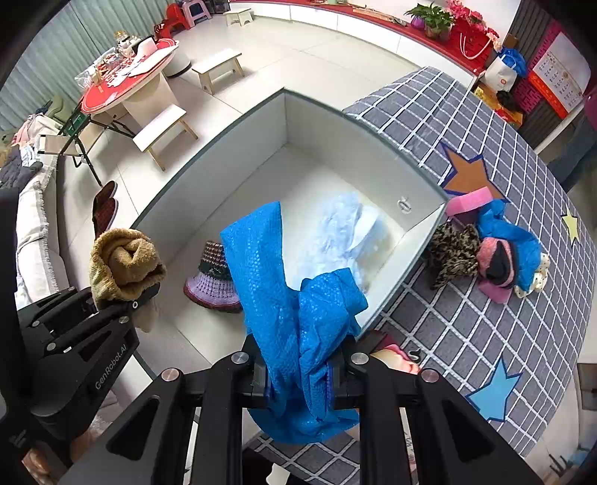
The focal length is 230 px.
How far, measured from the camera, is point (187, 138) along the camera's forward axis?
0.993 m

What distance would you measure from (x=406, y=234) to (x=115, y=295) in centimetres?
28.9

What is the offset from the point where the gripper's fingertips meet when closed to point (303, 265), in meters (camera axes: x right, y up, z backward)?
(0.002, 0.026, -0.114)

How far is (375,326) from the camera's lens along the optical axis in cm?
24.1

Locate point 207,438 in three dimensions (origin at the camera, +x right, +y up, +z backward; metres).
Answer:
(-0.024, -0.046, -0.041)

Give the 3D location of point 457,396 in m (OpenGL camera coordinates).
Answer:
(0.051, -0.046, -0.052)

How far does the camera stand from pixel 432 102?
31.0 centimetres

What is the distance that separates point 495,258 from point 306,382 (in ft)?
0.825

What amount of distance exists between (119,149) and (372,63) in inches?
70.20

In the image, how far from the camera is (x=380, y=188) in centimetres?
24.3

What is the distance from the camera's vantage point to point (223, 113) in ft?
3.355

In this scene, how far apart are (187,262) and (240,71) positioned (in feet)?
4.839

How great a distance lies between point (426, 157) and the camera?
0.938ft

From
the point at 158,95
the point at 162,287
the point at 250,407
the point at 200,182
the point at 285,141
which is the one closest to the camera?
the point at 250,407

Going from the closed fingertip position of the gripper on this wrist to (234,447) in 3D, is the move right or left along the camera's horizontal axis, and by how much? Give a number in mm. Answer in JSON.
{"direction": "left", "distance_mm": 18}

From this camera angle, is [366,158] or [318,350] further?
[366,158]

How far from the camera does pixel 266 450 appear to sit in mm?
201

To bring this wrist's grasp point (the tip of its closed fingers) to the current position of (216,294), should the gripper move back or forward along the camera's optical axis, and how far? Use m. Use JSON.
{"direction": "forward", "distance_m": 0.078}

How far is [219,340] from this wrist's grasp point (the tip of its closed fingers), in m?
0.156

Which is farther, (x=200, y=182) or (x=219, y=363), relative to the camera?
(x=200, y=182)

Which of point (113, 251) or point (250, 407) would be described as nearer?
point (250, 407)

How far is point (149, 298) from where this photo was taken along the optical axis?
0.141 m

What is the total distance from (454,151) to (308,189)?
25.8 centimetres

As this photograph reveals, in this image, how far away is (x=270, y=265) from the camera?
0.276 ft

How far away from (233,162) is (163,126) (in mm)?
938

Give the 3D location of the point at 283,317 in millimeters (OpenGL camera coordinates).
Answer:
(-7, -22, -80)

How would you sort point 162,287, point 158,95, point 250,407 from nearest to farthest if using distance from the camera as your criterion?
1. point 250,407
2. point 162,287
3. point 158,95
